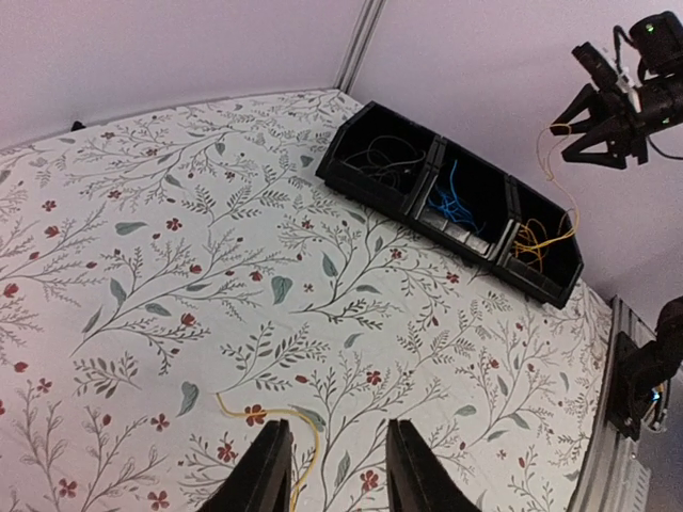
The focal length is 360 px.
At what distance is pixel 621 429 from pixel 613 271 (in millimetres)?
331

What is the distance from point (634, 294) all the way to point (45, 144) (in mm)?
972

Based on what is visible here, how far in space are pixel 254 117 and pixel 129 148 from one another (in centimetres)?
20.7

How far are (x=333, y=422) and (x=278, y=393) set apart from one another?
0.048 meters

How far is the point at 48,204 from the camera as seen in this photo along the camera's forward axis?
29.1 centimetres

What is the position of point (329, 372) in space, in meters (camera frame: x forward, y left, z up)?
(0.283, 0.007, -0.098)

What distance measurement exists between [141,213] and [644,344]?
2.577 feet

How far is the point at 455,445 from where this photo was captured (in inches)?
10.51

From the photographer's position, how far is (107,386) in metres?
0.210

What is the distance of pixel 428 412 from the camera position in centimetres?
28.4

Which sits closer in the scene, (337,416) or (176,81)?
(337,416)

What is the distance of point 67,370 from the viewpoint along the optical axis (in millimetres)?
204

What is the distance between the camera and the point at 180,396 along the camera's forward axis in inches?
8.98

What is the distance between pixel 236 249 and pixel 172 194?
0.102m

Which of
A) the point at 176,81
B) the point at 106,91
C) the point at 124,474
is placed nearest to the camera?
the point at 124,474

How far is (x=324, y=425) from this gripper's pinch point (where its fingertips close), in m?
0.175

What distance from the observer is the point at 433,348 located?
1.099ft

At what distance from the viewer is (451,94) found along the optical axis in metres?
0.641

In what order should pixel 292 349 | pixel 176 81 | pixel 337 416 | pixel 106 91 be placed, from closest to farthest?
pixel 337 416, pixel 292 349, pixel 106 91, pixel 176 81

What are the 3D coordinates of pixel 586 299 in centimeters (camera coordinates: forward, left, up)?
(49.9, -40.7, -7.9)

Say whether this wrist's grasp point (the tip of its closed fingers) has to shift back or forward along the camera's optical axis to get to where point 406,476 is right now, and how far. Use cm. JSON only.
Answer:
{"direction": "back", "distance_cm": 2.6}

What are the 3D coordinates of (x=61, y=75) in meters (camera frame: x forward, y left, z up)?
(0.339, 0.359, 0.228)

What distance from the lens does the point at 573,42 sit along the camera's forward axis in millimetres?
453

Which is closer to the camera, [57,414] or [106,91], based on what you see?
[57,414]

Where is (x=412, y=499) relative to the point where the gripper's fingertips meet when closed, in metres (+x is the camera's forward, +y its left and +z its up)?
(-0.031, -0.015, 0.000)

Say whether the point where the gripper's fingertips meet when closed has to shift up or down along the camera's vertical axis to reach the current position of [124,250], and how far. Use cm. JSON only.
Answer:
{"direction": "up", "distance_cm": 5.3}
